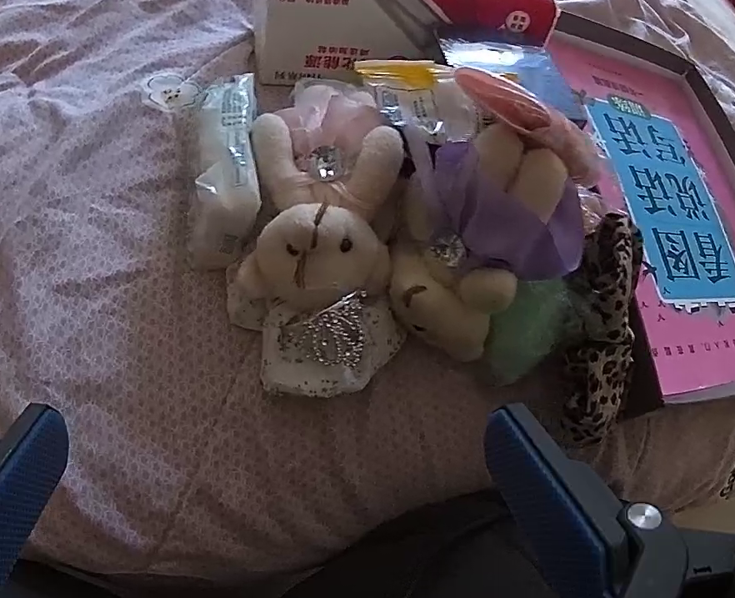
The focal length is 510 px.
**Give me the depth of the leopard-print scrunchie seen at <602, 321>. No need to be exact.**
20 cm

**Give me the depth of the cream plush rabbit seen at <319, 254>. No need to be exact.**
18 cm

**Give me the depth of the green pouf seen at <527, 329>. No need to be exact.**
22 cm

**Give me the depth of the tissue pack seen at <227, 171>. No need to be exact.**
19 cm

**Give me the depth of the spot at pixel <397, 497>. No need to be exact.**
23 cm

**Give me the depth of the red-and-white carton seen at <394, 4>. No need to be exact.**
25 cm

